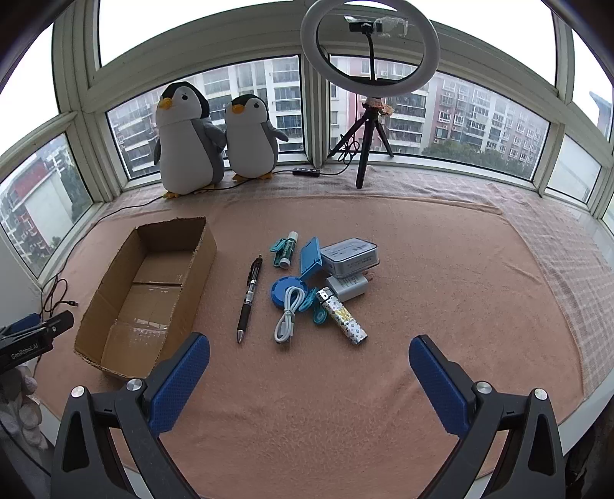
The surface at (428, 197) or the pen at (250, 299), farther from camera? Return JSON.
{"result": "surface at (428, 197)"}

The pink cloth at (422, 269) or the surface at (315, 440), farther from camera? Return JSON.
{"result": "pink cloth at (422, 269)"}

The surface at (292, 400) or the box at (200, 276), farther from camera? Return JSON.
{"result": "box at (200, 276)"}

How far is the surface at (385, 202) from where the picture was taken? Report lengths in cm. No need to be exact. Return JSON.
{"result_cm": 47}

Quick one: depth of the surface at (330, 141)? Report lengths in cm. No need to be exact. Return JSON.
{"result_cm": 58}

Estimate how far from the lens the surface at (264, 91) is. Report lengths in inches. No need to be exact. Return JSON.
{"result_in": 19}

